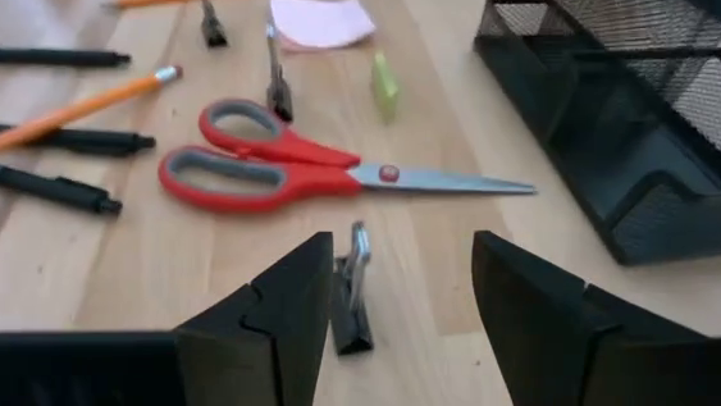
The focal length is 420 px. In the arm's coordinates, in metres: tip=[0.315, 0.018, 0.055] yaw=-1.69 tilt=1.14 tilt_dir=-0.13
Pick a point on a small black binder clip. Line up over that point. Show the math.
Small black binder clip: at (355, 291)
Spot straight below the gripper: (381, 353)
Gap right in the picture ≈ -0.011 m
Gap up in the picture ≈ 0.021 m
Picture right, in the arm's axes = (cos(yaw), sin(yaw)) = (cos(-1.69), sin(-1.69)) = (-0.119, -0.993)
Picture up, in the arm's axes = (-sin(yaw), cos(yaw)) = (0.993, -0.119)
Move = gap right * picture right + gap up * picture up = -0.011 * (-0.119, -0.993) + 0.021 * (0.993, -0.119) = (0.022, 0.008) m
Target = tip + move = (0.315, 0.018) + (0.022, 0.008) = (0.337, 0.026) m
Distance to move = sqrt(0.022^2 + 0.008^2) = 0.023 m
Lined up already (within 0.02 m)? 0.023 >= 0.02, so no
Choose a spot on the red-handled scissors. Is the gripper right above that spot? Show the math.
Red-handled scissors: at (295, 169)
Spot straight below the gripper: (381, 353)
Gap right in the picture ≈ -0.042 m
Gap up in the picture ≈ 0.087 m
Picture right, in the arm's axes = (cos(yaw), sin(yaw)) = (cos(-1.69), sin(-1.69)) = (-0.119, -0.993)
Picture up, in the arm's axes = (-sin(yaw), cos(yaw)) = (0.993, -0.119)
Move = gap right * picture right + gap up * picture up = -0.042 * (-0.119, -0.993) + 0.087 * (0.993, -0.119) = (0.091, 0.031) m
Target = tip + move = (0.315, 0.018) + (0.091, 0.031) = (0.406, 0.049) m
Distance to move = sqrt(0.091^2 + 0.031^2) = 0.096 m
Lined up (within 0.02 m)? 0.096 >= 0.02, so no
